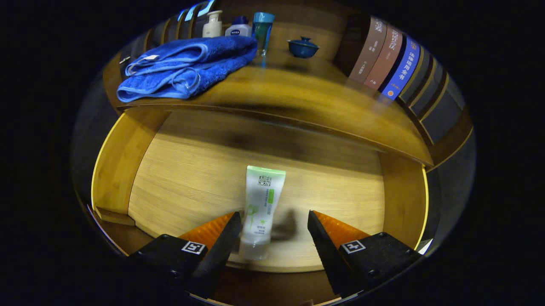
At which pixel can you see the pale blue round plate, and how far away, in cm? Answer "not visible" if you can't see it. not visible
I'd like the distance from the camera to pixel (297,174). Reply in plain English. That's 21.4 cm.
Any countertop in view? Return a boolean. True
